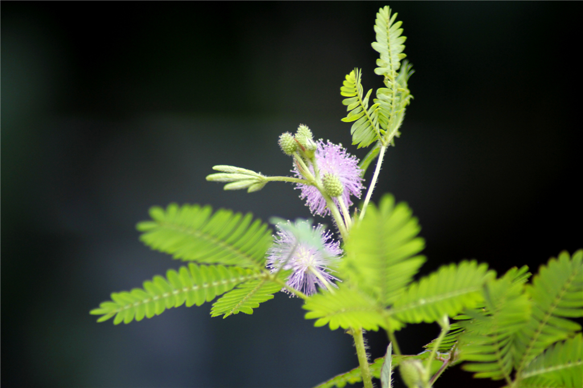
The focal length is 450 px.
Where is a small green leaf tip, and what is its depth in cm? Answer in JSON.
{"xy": [238, 178], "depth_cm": 11.3}
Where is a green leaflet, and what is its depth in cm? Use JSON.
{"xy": [173, 292], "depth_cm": 9.3}
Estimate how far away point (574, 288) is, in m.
0.08
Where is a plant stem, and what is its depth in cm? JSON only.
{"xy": [373, 180], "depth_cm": 12.4}
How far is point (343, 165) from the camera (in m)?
0.14
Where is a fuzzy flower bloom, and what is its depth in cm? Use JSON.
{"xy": [304, 255], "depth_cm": 12.3}
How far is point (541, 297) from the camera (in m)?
0.08
